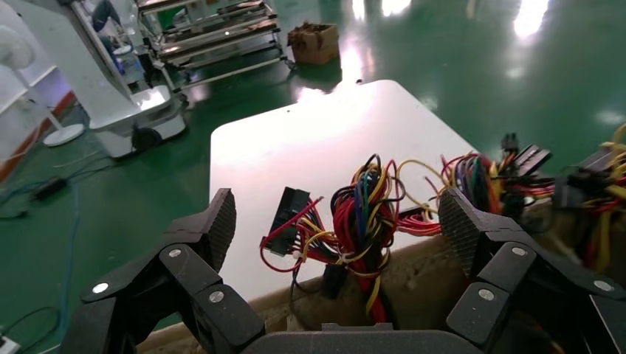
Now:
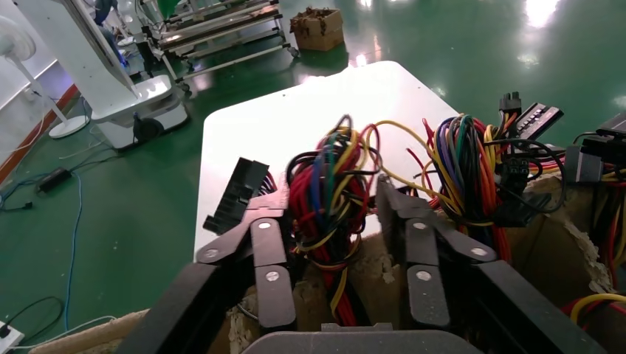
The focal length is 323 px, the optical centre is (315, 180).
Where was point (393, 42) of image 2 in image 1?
[387, 57]
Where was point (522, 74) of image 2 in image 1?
[510, 89]
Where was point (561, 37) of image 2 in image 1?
[547, 56]
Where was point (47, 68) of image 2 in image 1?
[44, 76]
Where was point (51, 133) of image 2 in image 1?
[46, 141]
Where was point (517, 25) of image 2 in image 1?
[506, 43]
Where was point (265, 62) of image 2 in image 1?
[262, 74]
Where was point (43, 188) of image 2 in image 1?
[38, 196]
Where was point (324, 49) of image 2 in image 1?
[320, 62]
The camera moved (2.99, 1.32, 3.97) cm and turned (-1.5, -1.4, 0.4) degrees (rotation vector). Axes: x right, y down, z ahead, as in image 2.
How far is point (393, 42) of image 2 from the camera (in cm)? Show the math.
Match in image 1: (387, 57)
Lens distortion: small
Without the rotation = (387, 57) rotated by (1.5, 1.4, -0.4) degrees = (395, 46)
Shift in y = 46 - 42 = 4 px, too small to triangulate
Estimated depth ≈ 267.8 cm
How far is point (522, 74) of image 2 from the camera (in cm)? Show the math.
Match in image 1: (510, 89)
Lens distortion: small
Without the rotation = (510, 89) rotated by (1.5, 1.4, -0.4) degrees = (522, 77)
Shift in y = 77 - 74 = 3 px, too small to triangulate
Estimated depth ≈ 196.4 cm
